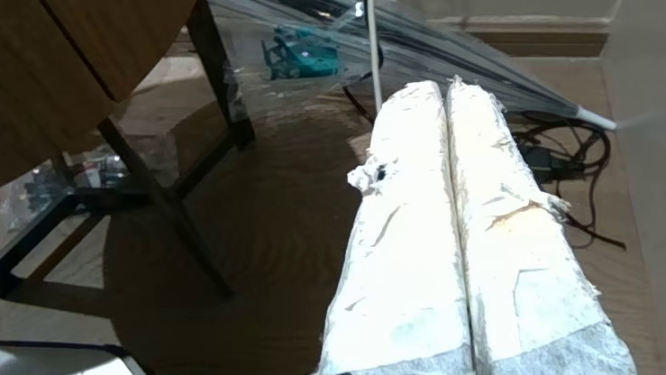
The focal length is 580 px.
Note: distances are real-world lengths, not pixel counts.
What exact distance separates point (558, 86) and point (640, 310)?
0.356m

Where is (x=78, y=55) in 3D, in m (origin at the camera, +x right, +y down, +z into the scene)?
(-0.136, -0.072, 0.320)

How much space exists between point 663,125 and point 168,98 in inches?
27.77

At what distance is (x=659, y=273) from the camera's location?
69.4 cm

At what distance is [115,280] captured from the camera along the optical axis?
0.789 metres

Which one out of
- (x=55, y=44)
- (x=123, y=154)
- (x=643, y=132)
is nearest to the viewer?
(x=55, y=44)

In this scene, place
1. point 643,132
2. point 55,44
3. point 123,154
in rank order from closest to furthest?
1. point 55,44
2. point 123,154
3. point 643,132

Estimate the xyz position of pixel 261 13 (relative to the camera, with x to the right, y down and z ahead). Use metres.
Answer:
(-0.094, -0.229, 0.759)

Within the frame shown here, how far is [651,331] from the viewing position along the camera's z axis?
2.330 ft

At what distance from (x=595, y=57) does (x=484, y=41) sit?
18.5 cm

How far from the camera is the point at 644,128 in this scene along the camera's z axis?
0.718m

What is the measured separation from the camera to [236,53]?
2.513 feet

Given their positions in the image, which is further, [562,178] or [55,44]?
[562,178]

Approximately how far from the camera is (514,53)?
899 millimetres

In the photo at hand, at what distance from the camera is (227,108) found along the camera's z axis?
75.3 centimetres

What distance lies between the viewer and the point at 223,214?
0.817 m

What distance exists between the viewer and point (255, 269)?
781mm

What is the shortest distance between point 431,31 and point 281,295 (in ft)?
1.355

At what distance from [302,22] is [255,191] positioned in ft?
0.799

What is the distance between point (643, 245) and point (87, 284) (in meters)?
0.730

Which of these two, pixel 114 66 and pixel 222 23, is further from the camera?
pixel 222 23

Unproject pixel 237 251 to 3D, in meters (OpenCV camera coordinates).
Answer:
(-0.125, 0.083, 0.794)

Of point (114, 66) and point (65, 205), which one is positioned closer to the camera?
point (114, 66)
